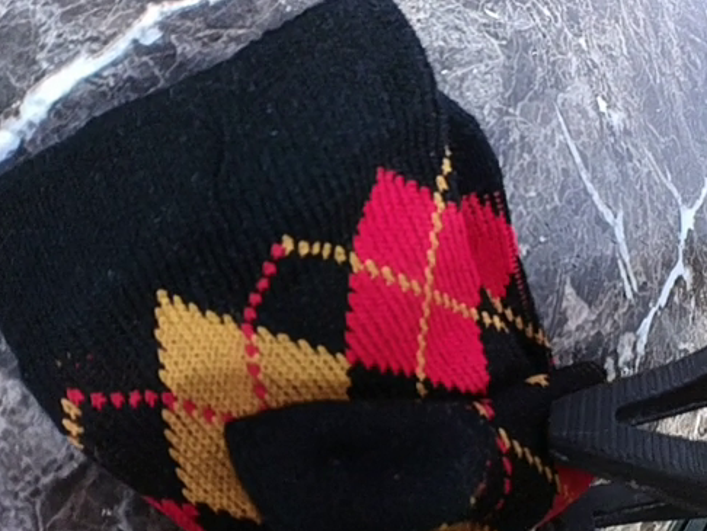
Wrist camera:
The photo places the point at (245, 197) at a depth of 3 in.
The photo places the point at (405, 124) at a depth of 3 in.
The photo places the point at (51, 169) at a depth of 3 in.
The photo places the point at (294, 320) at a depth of 3 in.
